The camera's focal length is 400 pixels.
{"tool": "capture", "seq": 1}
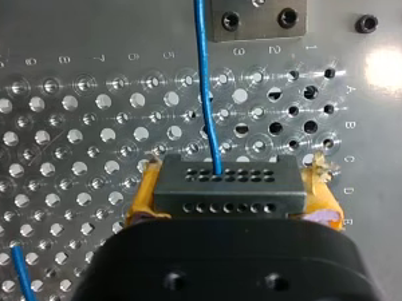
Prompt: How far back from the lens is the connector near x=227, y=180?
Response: 12.3 centimeters

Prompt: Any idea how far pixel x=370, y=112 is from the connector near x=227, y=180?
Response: 13.8 centimeters

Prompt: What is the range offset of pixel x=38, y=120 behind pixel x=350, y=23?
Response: 3.4 centimeters

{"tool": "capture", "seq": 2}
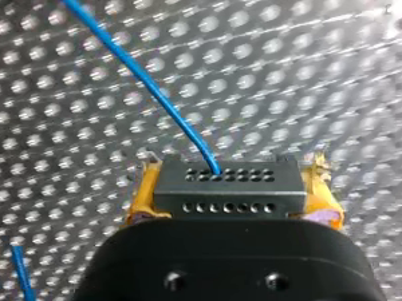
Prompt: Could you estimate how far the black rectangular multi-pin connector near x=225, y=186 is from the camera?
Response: 11.5 centimeters

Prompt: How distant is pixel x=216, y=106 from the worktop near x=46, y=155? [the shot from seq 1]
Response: 10.9 centimeters

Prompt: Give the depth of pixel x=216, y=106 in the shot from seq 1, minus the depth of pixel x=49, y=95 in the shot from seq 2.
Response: -6.2 centimeters

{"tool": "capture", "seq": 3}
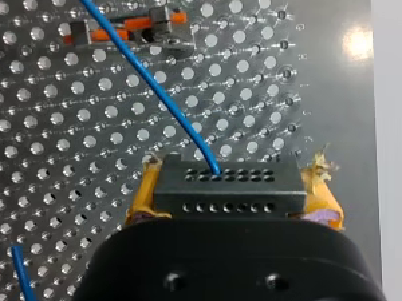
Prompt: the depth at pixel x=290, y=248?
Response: 7.8 centimeters

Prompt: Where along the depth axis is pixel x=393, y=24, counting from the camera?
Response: 28.1 centimeters

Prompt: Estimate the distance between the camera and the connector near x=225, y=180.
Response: 11.7 centimeters

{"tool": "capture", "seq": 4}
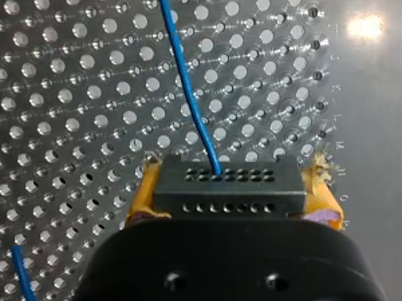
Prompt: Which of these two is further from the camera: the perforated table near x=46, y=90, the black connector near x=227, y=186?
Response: the perforated table

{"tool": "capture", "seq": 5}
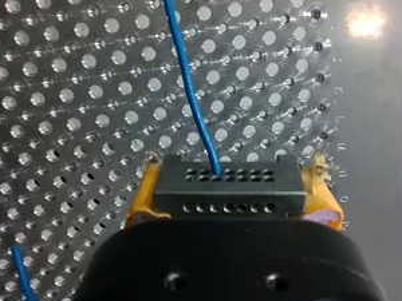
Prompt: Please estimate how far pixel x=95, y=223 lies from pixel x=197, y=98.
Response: 12.2 centimeters

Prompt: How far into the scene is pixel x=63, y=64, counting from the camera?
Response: 27.4 centimeters

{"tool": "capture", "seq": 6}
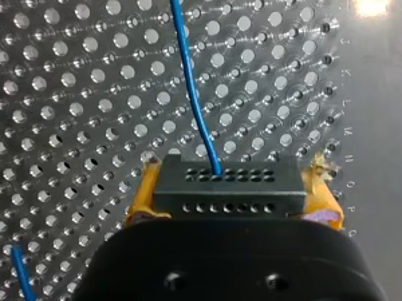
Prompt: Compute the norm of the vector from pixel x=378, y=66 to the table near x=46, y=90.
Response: 22.1 centimeters

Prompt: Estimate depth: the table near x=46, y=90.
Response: 27.8 centimeters

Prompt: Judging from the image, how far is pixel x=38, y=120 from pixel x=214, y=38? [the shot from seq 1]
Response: 11.7 centimeters

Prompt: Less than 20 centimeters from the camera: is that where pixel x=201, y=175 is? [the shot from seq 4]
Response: yes

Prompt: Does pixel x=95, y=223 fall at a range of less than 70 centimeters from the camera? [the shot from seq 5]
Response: yes

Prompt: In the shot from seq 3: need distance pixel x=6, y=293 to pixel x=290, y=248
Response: 33.2 centimeters

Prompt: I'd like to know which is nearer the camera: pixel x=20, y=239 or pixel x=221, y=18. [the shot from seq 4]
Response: pixel x=221, y=18

